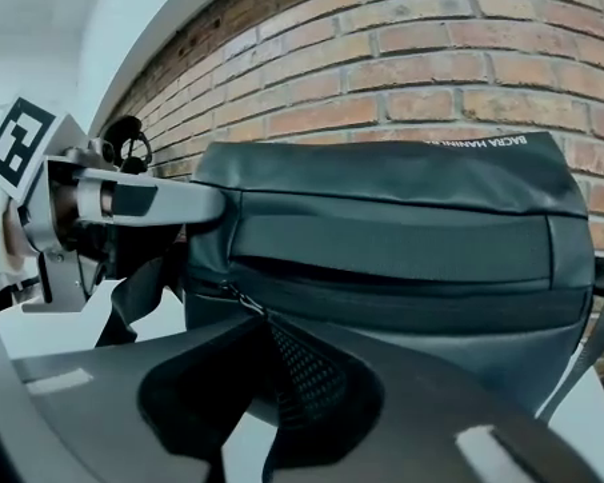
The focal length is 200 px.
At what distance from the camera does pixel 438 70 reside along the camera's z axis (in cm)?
21.7

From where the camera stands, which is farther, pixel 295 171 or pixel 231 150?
pixel 231 150

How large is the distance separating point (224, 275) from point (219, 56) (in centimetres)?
58.3

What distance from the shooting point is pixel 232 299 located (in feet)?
0.414

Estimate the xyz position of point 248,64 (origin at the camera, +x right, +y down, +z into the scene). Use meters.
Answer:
(-0.112, -0.406, 0.348)

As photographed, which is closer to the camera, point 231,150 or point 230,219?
point 230,219

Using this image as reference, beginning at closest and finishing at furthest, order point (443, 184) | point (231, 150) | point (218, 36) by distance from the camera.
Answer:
point (443, 184) → point (231, 150) → point (218, 36)

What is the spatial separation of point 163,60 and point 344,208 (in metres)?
0.902

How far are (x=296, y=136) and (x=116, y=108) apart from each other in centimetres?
128.4

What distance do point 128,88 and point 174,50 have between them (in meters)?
0.466

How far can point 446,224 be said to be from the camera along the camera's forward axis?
111mm

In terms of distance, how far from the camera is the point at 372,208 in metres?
0.115

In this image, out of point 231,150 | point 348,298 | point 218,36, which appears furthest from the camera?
point 218,36

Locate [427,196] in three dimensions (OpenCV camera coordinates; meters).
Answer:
(0.070, -0.023, 0.102)

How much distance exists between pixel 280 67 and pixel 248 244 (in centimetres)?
40.7

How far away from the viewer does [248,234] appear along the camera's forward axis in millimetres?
132

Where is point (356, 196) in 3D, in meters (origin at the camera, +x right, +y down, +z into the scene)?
(0.032, -0.025, 0.114)

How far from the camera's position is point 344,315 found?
125 mm

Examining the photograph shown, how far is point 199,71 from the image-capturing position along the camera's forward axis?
41.4 cm

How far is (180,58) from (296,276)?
785 millimetres

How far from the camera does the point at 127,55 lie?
35.9 centimetres

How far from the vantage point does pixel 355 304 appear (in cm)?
12.4

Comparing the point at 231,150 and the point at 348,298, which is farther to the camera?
the point at 231,150
